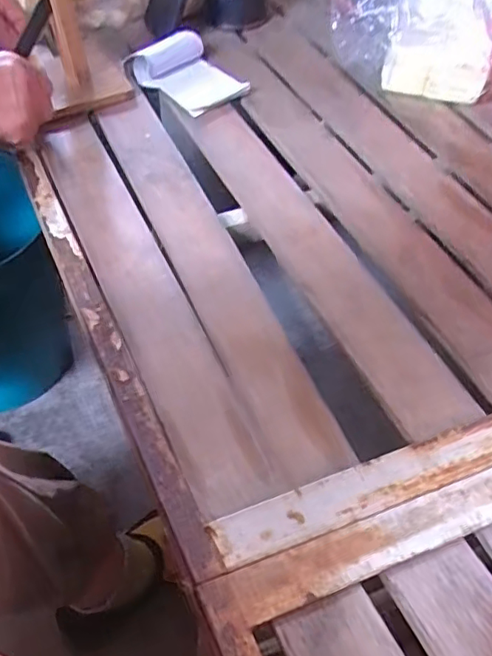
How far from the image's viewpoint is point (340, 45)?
69.5 centimetres

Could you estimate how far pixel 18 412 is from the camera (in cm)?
77.9

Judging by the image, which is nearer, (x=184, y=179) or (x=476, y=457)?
(x=476, y=457)

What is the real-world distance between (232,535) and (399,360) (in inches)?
7.44

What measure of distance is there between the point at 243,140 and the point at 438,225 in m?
0.206

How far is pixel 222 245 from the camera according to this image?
0.519m

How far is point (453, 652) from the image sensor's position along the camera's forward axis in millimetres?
308

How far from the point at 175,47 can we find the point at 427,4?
0.272 m

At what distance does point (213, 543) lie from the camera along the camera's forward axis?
338 millimetres

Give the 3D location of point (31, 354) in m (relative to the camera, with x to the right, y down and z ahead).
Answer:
(-0.310, 0.038, 0.805)

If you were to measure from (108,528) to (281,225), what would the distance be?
1.083ft

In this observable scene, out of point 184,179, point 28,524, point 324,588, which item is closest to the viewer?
point 324,588

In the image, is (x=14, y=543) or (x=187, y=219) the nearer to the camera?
(x=14, y=543)

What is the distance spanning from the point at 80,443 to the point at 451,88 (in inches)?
24.66

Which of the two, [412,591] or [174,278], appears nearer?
[412,591]

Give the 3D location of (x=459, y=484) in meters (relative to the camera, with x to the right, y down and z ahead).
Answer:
(0.139, 0.103, 0.381)

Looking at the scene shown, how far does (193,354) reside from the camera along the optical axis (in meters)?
0.436

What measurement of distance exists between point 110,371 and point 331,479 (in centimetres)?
17.4

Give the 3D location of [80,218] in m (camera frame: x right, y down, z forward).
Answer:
(-0.151, -0.098, 0.523)

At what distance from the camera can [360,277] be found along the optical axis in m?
0.498

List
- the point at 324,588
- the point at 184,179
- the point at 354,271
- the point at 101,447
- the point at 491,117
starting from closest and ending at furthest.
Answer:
the point at 324,588
the point at 354,271
the point at 184,179
the point at 491,117
the point at 101,447

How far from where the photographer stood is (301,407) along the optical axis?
0.421m

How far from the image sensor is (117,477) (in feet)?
2.408
